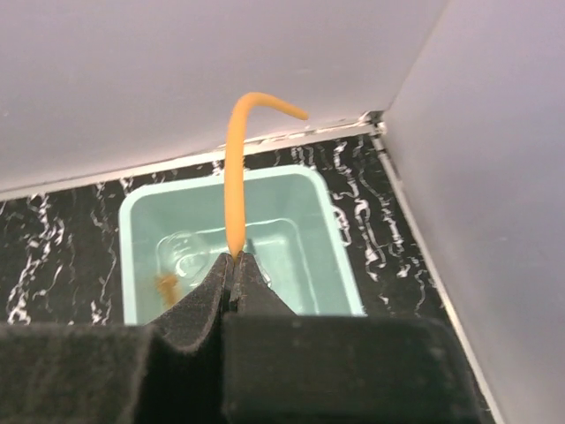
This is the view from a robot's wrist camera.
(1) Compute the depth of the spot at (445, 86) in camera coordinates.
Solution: 49.8 centimeters
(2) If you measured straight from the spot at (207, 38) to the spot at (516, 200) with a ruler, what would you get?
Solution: 37.7 centimeters
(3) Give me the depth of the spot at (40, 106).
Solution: 42.8 centimeters
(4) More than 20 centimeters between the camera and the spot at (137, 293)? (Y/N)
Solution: Y
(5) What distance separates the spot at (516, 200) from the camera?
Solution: 42.4 centimeters
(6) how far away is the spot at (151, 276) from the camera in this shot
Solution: 39.9 centimeters
